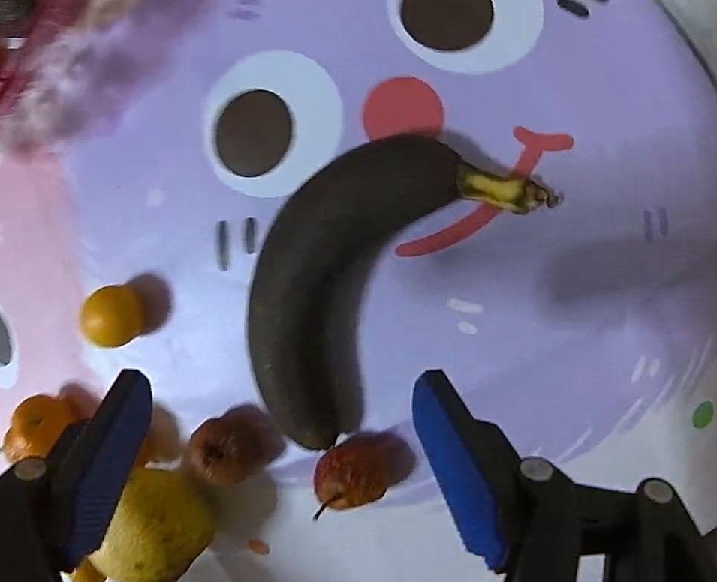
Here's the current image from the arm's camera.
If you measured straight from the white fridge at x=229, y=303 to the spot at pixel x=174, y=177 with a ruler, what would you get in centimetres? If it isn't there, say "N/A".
N/A
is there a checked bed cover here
no
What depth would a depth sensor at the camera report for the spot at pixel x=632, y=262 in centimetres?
~16.2 centimeters
